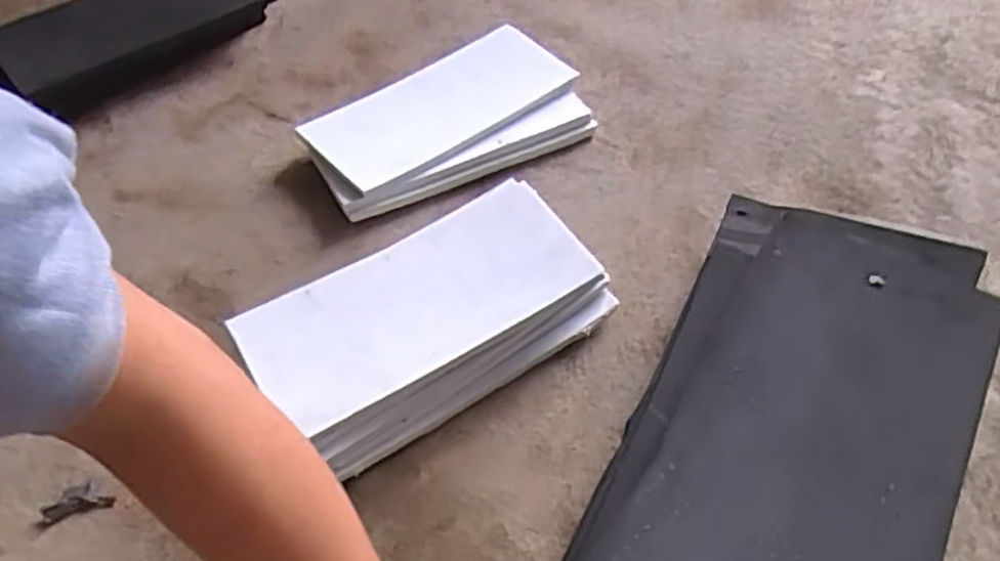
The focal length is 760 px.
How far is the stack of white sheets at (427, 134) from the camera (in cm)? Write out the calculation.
Edges: (328, 188), (574, 69)
Real size ≈ 28.8 cm
Size in pixels = √((574 - 328)² + (188 - 69)²) = 273 px
Depth = focal length × real size / size in pixels = 760 × 28.8 / 273 = 80.2 cm
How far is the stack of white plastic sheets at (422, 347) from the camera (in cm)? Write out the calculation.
Edges: (272, 403), (566, 225)
Real size ≈ 28.3 cm
Size in pixels = √((566 - 272)² + (403 - 225)²) = 344 px
Depth = focal length × real size / size in pixels = 760 × 28.3 / 344 = 62.5 cm
